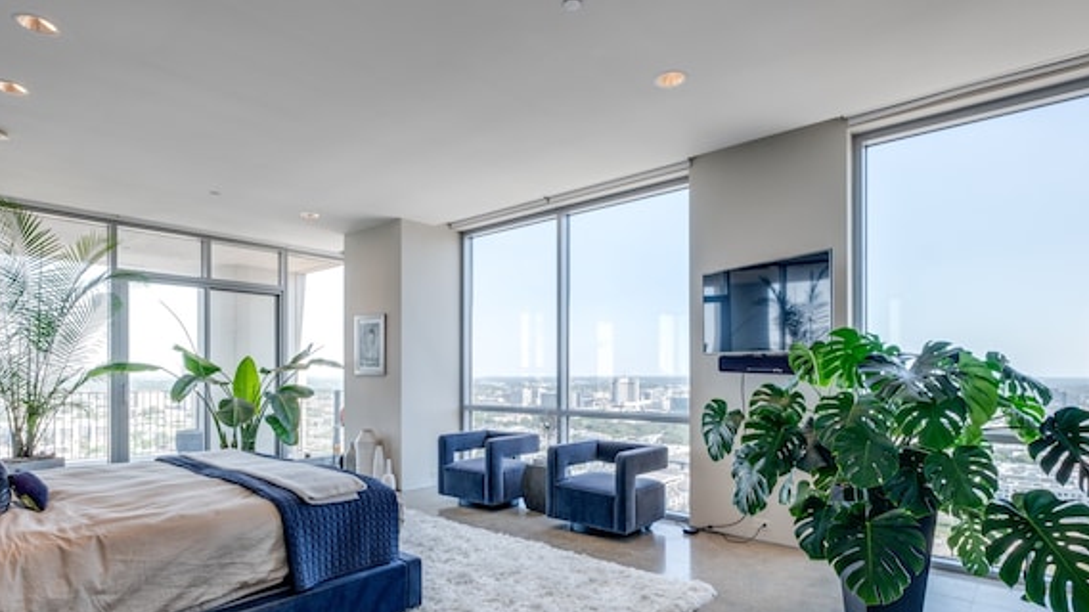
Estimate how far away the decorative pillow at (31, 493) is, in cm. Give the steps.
Edges: (10, 473), (46, 509)
True span: about 21.7 cm
Span in the image = sqrt((46 - 10)^2 + (509 - 473)^2) = 51 px
Focal length: about 580 px
Distance from the camera = focal length * true span / span in the image = 580 * 21.7 / 51 = 246.8 cm
